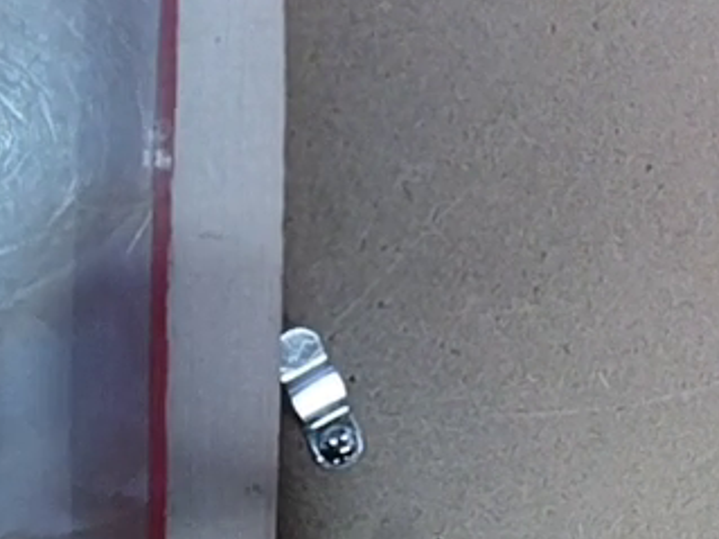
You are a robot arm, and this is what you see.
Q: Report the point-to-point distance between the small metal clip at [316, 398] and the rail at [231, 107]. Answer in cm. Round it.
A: About 5 centimetres
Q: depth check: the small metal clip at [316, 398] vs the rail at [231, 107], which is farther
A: The small metal clip
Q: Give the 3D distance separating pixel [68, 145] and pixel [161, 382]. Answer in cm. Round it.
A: About 4 centimetres
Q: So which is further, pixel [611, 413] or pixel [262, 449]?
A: Pixel [611, 413]
